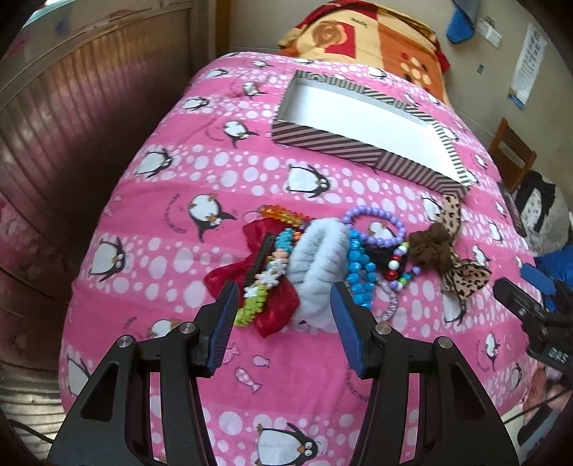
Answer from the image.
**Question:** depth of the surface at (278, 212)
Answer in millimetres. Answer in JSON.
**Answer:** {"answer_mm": 205}

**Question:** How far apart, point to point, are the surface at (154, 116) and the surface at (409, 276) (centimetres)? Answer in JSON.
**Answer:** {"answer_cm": 60.8}

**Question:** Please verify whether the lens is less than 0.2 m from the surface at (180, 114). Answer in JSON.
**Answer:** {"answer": false}

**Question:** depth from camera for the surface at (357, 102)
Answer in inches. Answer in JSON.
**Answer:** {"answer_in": 15.0}

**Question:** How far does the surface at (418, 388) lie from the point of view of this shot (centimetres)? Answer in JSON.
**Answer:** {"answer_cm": 14.5}

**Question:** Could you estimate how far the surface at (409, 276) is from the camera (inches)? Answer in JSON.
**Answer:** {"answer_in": 7.9}

